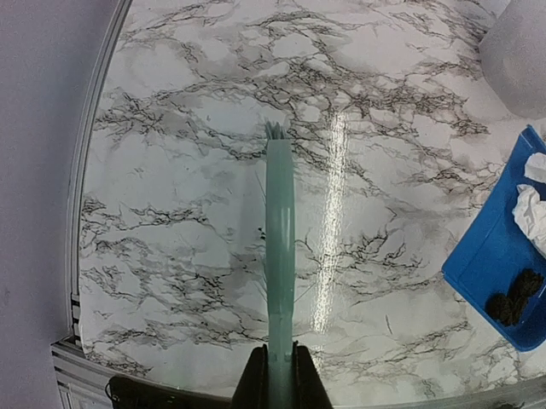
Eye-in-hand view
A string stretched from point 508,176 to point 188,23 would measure 409mm.
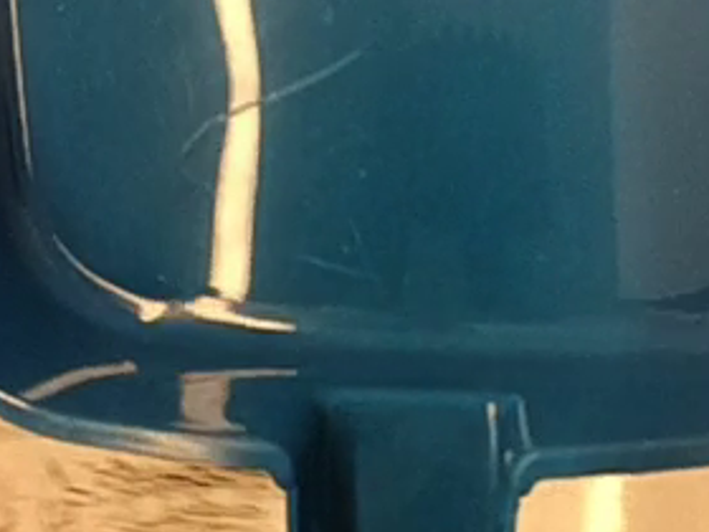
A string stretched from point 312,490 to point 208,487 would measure 330mm.
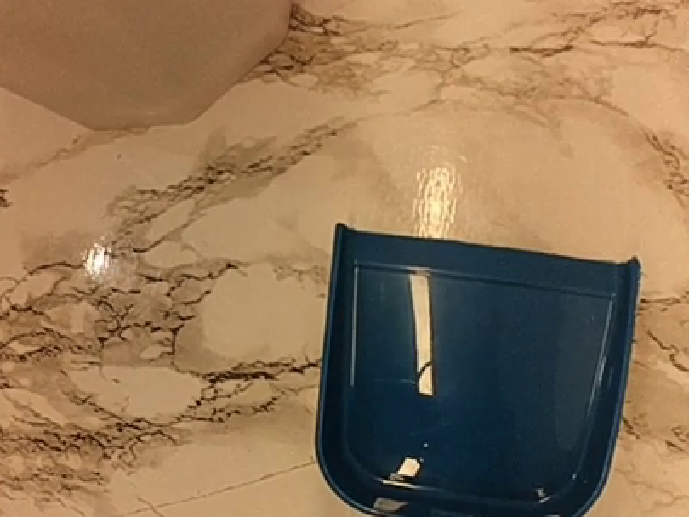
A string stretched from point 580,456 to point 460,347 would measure 67mm.
